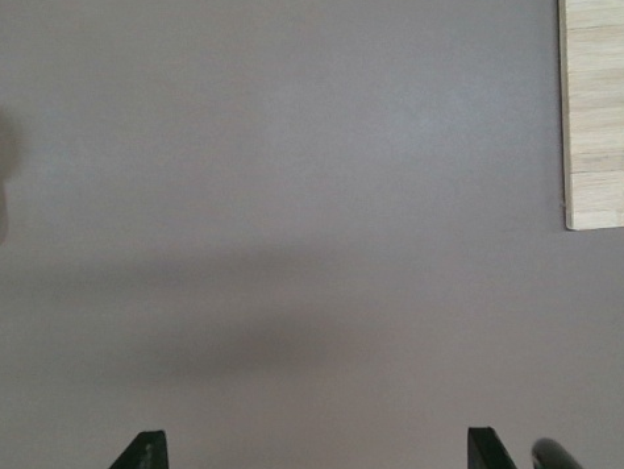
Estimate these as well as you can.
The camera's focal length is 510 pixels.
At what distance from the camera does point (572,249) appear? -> Roughly 48.9 cm.
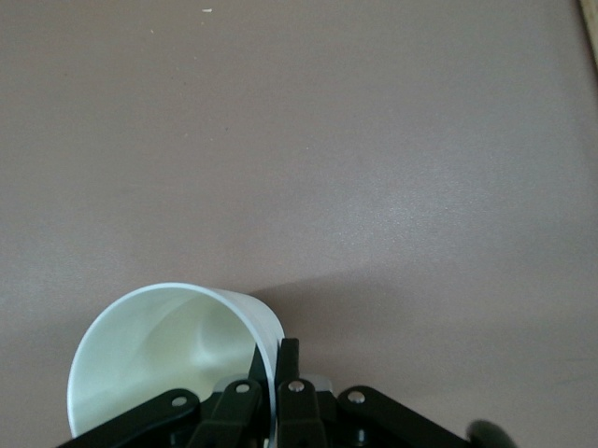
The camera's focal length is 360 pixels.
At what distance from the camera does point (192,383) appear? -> Roughly 19.4 cm.
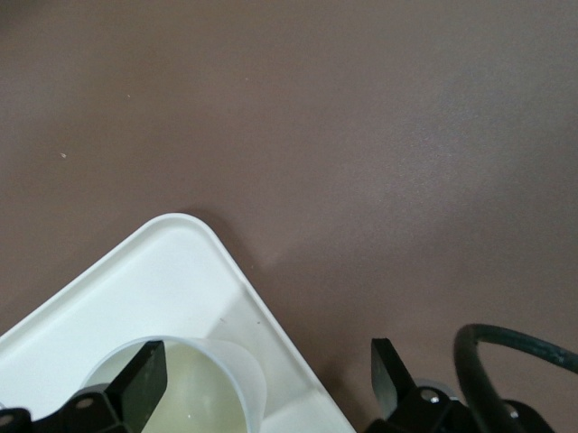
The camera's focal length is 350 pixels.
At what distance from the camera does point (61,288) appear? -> Roughly 23.9 cm.
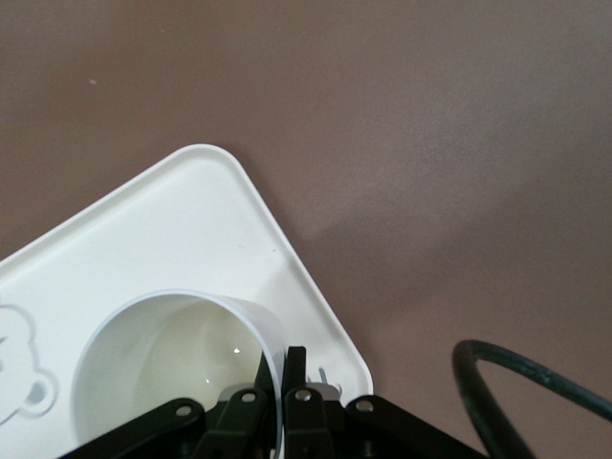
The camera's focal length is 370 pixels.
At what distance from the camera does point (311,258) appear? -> Roughly 26.0 cm.
